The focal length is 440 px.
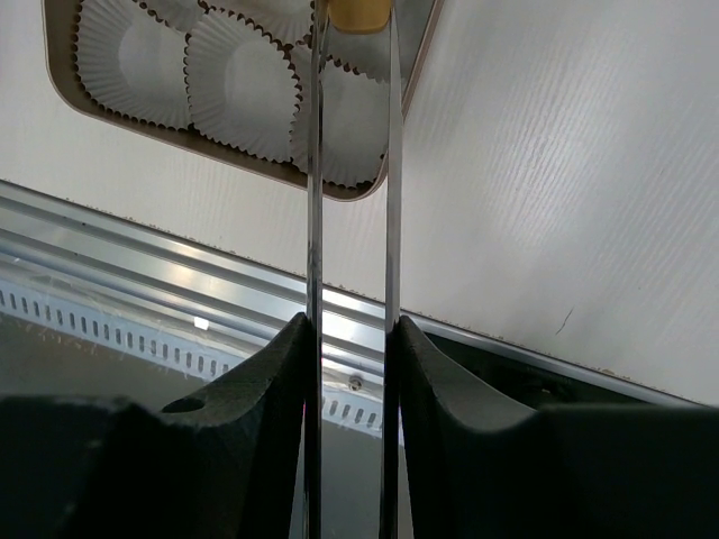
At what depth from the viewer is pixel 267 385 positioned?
0.086 metres

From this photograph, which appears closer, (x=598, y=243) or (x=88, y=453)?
(x=88, y=453)

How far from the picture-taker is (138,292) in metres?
0.357

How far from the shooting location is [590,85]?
0.236 meters

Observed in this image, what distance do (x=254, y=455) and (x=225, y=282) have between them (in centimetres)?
29.0

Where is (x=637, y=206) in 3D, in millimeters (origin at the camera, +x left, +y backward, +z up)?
(-165, -260, 38)

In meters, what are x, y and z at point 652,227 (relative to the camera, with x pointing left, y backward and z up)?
(-0.176, -0.264, 0.025)

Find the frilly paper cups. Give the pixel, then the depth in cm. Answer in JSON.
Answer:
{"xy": [240, 96], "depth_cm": 25.6}

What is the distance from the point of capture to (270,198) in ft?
0.986

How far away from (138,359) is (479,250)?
31.0 centimetres

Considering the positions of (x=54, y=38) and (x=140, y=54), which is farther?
(x=140, y=54)

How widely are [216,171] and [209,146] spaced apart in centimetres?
5.1

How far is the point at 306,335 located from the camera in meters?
0.124

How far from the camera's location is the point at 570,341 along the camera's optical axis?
12.19 inches

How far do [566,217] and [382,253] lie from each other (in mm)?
119

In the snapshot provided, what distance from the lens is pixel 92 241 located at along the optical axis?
1.123 ft

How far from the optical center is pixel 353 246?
306 mm
